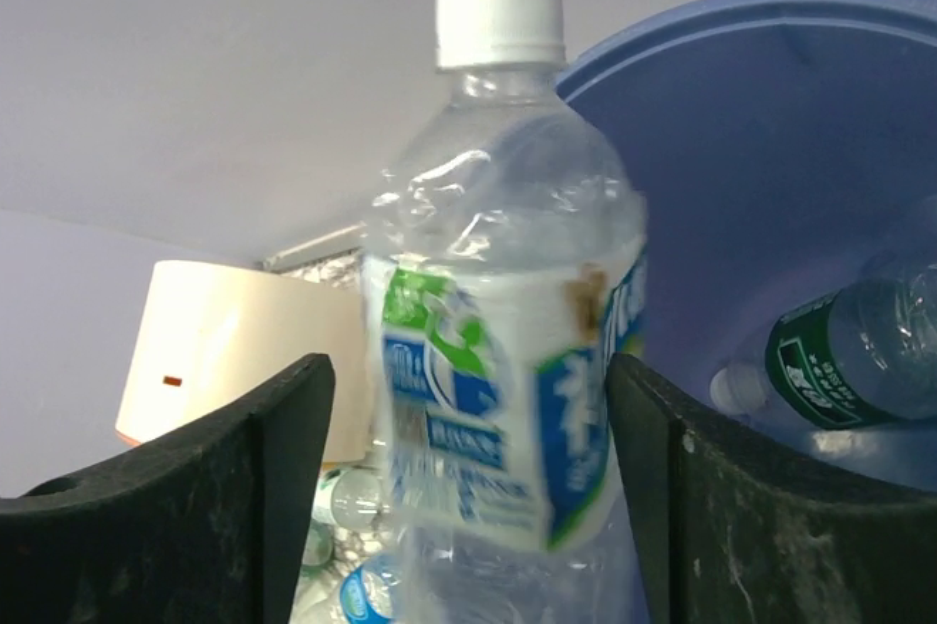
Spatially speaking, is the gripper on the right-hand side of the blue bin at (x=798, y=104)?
No

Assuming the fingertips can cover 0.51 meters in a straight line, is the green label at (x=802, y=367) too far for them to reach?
No

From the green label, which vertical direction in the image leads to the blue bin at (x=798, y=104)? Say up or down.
up

